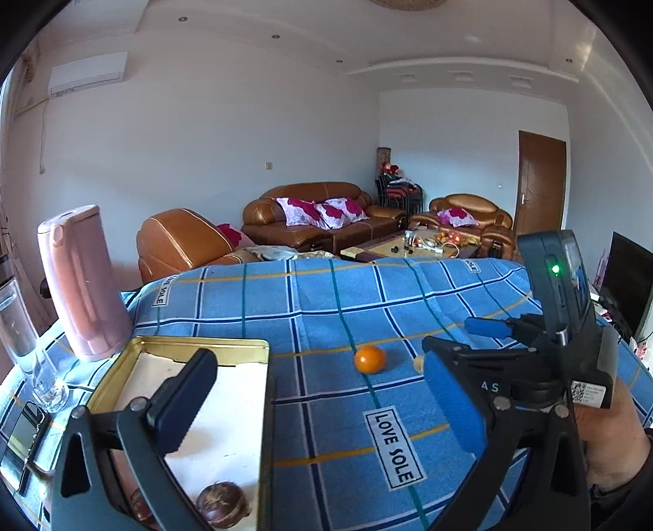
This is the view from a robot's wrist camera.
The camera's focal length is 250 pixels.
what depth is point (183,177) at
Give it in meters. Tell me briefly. The photo places point (183,177) at a depth of 2.02m.
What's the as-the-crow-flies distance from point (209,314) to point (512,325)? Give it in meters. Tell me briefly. As the crow flies, point (209,314) to point (512,325) is 0.41m.
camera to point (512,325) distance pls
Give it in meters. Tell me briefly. The z-distance from the camera to point (512,325) is 0.18m.
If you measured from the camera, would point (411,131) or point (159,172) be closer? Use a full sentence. Of point (411,131) and point (159,172), the one in front from the camera's view is point (159,172).
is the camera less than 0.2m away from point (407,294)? Nope.
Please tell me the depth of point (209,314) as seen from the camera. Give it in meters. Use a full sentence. Relative to the camera, point (209,314) sits at a depth of 0.37m.
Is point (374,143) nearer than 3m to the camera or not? Nope.
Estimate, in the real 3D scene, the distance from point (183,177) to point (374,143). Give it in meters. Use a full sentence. A straight line from point (183,177) to point (374,143) would be 3.39m long.
